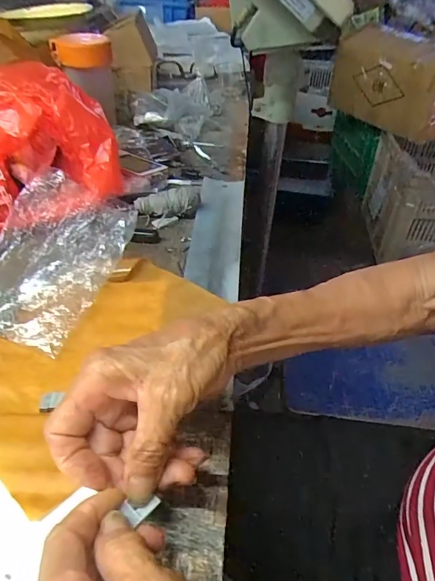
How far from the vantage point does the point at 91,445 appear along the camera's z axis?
0.752ft

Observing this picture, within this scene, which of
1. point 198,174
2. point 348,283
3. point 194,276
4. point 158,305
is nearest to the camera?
point 348,283

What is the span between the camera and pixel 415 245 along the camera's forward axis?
1.42m

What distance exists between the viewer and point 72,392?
219mm

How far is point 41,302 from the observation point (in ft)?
1.16

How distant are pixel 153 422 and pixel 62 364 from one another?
142 millimetres

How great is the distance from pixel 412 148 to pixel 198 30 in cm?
85.8

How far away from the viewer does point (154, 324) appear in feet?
1.15

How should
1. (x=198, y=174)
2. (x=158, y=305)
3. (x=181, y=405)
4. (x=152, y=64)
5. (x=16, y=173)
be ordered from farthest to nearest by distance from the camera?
(x=152, y=64) → (x=198, y=174) → (x=16, y=173) → (x=158, y=305) → (x=181, y=405)

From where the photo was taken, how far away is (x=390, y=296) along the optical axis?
0.31 meters

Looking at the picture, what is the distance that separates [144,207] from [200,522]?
33.4 cm

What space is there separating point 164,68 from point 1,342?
2.936ft

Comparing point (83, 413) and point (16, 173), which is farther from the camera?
point (16, 173)

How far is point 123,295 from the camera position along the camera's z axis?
380 millimetres

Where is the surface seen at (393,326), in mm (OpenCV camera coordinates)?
(133, 27, 319)

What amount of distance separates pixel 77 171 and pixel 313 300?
352 millimetres

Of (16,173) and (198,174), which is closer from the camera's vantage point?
(16,173)

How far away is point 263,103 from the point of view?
715mm

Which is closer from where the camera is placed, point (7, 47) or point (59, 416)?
point (59, 416)

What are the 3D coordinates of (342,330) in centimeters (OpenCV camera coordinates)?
(8.9, 2.8, 30.1)

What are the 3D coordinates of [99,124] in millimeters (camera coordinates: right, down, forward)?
(-129, -181, 462)

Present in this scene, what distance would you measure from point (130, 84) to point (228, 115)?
204mm

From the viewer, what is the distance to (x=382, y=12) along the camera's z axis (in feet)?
7.16
